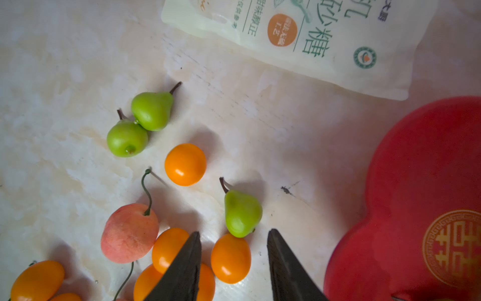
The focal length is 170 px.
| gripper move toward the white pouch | right by 94 mm, up by 94 mm, forward by 90 mm |
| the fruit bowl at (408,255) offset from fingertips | right by 146 mm, down by 53 mm, forward by 23 mm |
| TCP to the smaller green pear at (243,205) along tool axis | 35 mm |
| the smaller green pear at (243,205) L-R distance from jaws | right by 8 mm |
